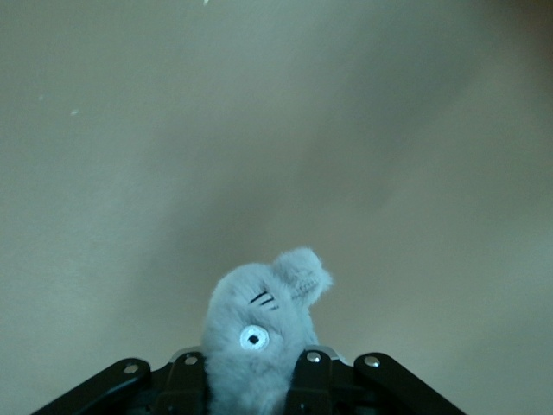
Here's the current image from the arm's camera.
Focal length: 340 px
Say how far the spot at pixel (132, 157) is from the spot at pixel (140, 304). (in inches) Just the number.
5.7

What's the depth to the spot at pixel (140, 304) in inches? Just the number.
12.6

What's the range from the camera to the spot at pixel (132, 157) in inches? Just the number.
10.5

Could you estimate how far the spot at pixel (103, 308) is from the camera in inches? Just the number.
12.5

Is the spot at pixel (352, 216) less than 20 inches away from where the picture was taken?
Yes

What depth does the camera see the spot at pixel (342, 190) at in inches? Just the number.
11.4

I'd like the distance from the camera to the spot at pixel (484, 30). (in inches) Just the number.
9.8

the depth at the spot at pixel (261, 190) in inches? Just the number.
11.2

